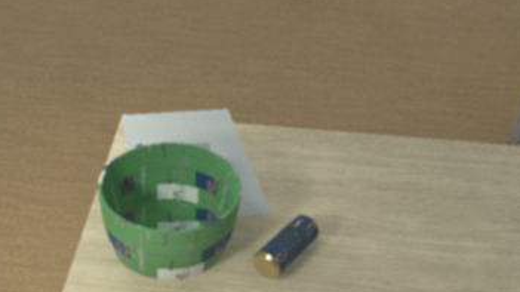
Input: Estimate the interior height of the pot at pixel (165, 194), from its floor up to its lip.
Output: 11.8cm
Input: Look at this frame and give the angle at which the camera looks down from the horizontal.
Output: 35 deg
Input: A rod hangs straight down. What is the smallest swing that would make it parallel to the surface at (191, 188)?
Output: 11 deg
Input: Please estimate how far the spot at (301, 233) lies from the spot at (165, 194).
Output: 27.7cm
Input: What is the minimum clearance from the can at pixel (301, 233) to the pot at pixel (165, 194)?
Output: 4.9cm
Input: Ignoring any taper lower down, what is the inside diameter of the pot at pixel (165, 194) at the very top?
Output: 22.6cm
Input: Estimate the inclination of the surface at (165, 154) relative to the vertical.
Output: 2 deg
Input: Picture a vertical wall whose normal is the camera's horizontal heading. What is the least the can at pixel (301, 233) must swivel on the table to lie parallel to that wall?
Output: 54 deg
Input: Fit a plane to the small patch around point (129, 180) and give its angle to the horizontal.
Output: 84 deg
